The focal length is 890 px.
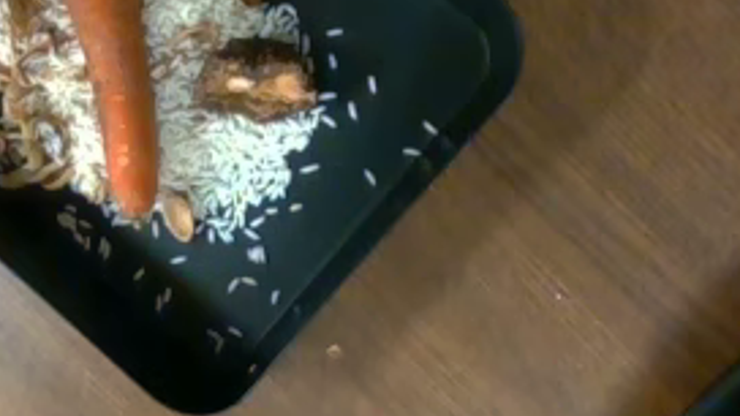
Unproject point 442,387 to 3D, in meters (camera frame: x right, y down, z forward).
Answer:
(0.027, 0.071, 0.350)

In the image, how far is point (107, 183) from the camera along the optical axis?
346 millimetres

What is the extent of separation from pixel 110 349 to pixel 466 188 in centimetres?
14.9

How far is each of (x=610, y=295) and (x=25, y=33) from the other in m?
0.245

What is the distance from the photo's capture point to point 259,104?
327 mm

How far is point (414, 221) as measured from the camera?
0.343 m

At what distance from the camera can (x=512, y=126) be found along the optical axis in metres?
0.335

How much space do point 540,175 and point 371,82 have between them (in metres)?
0.071

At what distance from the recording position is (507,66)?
1.059 feet

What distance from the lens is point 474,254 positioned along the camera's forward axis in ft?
1.123

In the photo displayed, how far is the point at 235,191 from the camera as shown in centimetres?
34.5

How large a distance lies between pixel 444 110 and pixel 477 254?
0.183 ft

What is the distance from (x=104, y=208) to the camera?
0.353m

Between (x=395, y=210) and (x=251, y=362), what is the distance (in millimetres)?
87

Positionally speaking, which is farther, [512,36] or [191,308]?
[191,308]

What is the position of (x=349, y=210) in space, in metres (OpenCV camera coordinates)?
(-0.009, 0.001, 0.344)

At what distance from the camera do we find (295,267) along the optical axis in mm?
349

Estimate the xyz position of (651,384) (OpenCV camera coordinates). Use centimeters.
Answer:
(10.3, 6.6, 34.0)

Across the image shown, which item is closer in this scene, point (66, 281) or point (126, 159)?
point (126, 159)

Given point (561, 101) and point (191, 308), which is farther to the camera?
point (191, 308)

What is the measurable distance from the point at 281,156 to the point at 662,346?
158 mm
